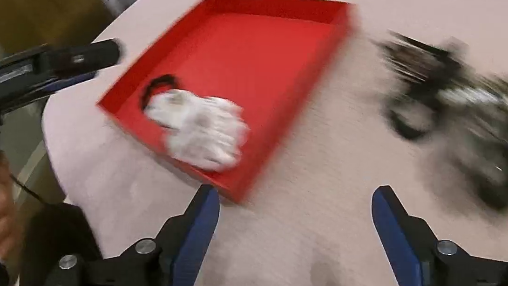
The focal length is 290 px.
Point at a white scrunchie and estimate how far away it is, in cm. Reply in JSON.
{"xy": [199, 125], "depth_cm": 20.5}
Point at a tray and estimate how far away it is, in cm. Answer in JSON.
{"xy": [253, 43], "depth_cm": 34.0}
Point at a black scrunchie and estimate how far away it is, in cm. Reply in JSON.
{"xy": [157, 86], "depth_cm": 33.0}
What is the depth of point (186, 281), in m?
0.071
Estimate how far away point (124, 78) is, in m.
0.317
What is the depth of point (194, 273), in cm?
7.8
